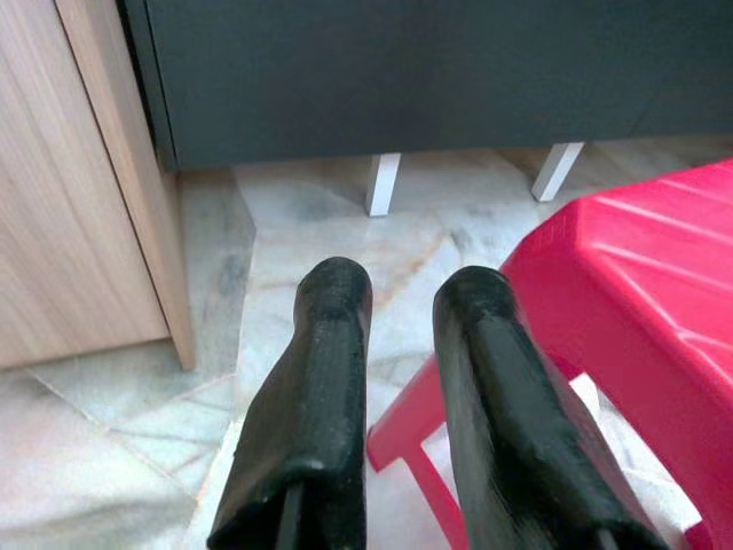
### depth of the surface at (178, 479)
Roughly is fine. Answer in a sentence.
The camera is separated from the surface at (178, 479) by 0.57 m.

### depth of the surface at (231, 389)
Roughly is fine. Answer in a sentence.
The camera is separated from the surface at (231, 389) by 0.65 m.

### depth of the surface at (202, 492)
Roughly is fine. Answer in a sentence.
The camera is separated from the surface at (202, 492) by 0.56 m.

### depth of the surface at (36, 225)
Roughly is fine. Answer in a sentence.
The camera is separated from the surface at (36, 225) by 0.40 m.

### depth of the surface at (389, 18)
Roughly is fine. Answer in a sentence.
The camera is separated from the surface at (389, 18) by 0.53 m.

